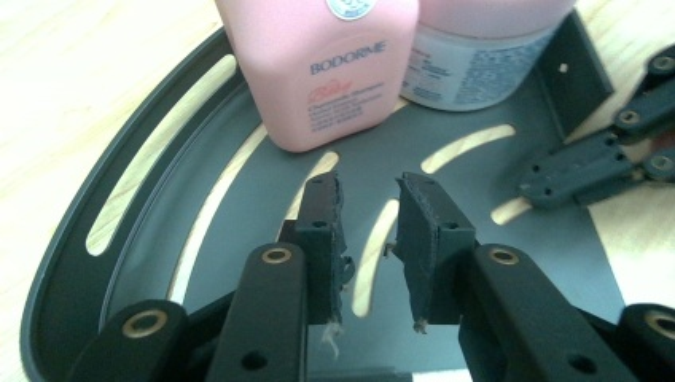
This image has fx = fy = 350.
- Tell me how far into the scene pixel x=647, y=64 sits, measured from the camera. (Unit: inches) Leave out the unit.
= 5.3
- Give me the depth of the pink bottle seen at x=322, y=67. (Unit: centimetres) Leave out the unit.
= 12.0
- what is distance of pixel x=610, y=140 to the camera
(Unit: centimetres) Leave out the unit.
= 14.3
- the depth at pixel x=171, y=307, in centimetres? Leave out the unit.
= 6.0
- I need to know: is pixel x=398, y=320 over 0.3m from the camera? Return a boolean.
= false
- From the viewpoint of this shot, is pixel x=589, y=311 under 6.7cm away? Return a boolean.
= false
